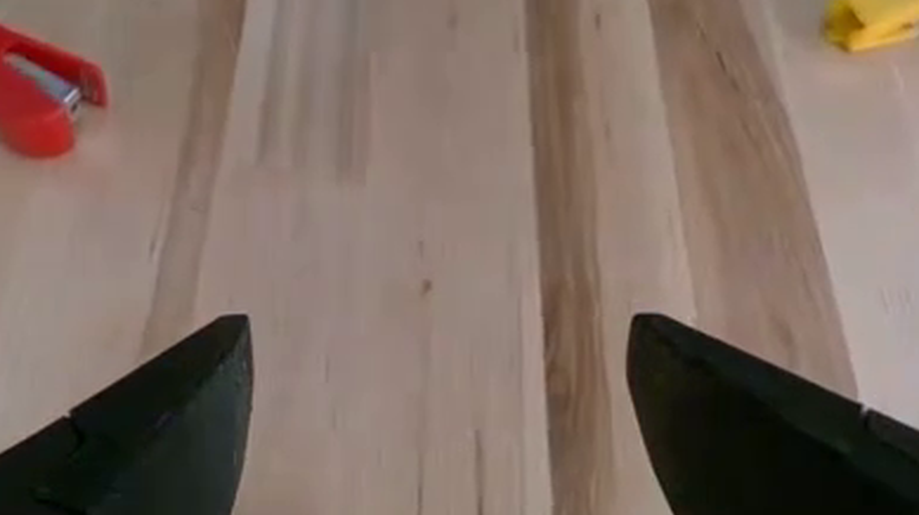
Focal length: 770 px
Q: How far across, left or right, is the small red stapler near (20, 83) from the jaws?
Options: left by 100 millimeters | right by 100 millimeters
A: left by 100 millimeters
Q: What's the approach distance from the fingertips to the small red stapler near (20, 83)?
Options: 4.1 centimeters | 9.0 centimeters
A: 9.0 centimeters
